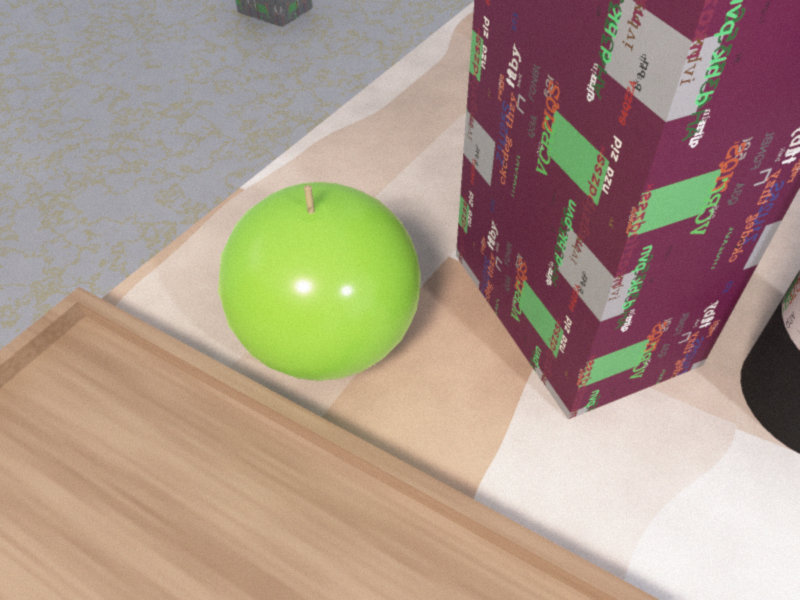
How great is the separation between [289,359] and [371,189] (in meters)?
0.138

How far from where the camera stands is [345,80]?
193.7 centimetres

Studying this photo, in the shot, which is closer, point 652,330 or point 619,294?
point 619,294

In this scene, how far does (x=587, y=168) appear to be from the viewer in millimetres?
192

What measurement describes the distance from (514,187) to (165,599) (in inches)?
6.86

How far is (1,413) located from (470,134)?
0.670ft

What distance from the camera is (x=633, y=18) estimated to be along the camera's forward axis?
0.156m

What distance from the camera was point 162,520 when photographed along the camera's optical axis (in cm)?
22.6

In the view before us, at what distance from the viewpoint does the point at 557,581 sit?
21.2 centimetres

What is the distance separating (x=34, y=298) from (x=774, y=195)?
147.0 cm

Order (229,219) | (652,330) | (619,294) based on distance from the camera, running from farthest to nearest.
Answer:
1. (229,219)
2. (652,330)
3. (619,294)

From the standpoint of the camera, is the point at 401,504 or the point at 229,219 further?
the point at 229,219

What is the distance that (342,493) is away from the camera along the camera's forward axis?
23.2cm

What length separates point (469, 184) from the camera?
272mm

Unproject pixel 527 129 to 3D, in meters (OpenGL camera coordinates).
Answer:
(0.040, 0.054, -0.216)

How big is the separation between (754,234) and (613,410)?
0.082 meters

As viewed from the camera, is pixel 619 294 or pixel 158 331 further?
pixel 158 331

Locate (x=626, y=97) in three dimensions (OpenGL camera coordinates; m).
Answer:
(0.055, 0.050, -0.167)

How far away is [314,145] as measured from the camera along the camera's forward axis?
1.211 ft

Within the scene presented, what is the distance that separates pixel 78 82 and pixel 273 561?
6.762ft

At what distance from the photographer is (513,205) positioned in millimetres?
241

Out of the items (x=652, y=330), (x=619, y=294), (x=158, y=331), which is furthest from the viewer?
(x=158, y=331)

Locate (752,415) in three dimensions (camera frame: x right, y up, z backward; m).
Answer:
(0.131, -0.043, -0.254)
